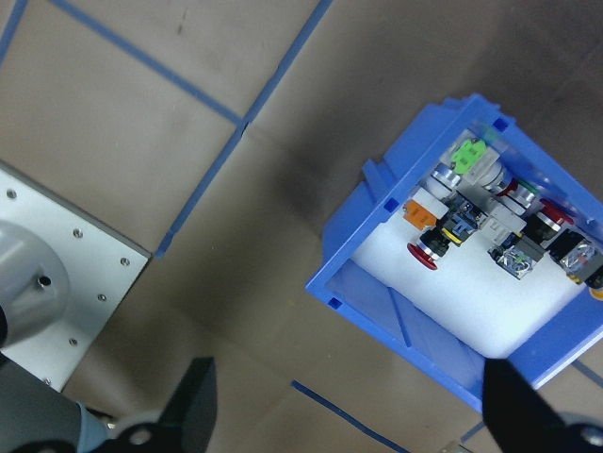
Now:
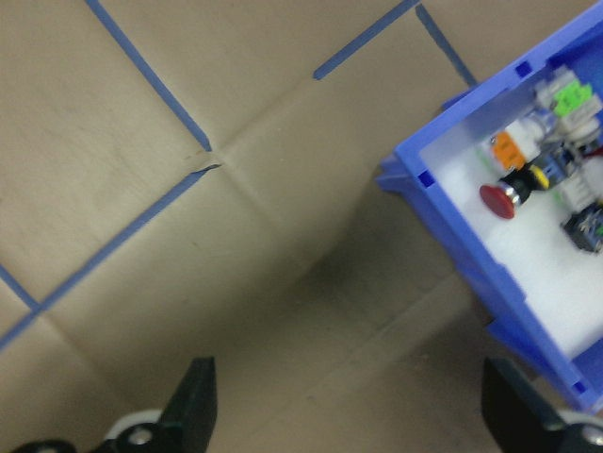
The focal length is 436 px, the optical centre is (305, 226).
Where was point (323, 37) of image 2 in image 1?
out of view
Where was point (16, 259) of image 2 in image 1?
[215, 77]
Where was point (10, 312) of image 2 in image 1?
[223, 132]
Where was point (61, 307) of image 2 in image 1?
[268, 114]
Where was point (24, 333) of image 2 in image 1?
[241, 149]
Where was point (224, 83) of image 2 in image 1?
out of view
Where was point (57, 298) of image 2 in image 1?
[262, 107]
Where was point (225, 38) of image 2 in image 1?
out of view
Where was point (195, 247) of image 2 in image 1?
[384, 16]
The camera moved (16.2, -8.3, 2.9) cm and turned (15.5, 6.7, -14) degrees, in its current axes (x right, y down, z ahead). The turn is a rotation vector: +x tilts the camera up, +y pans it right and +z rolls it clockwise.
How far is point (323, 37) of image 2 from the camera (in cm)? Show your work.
Same point in image 1: out of view, so can't triangulate
Depth ~ 40.7 cm
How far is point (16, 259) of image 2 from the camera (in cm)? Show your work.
Same point in image 1: (215, 77)
Lens distortion: small
With the camera's turn undone = (215, 77) rotated by (-15.5, -6.7, 14) degrees = (191, 175)
Shift in x = 191 - 16 = 175 px
Pixels from centre = 191 - 305 = -114 px
Depth = (focal length * move right - pixels from centre * move ahead) / shift = (436 * 16.2 - (-114) * 2.9) / 175 = (7063.2 - (-330.6)) / 175 = 7393.8 / 175 = 42.3 cm
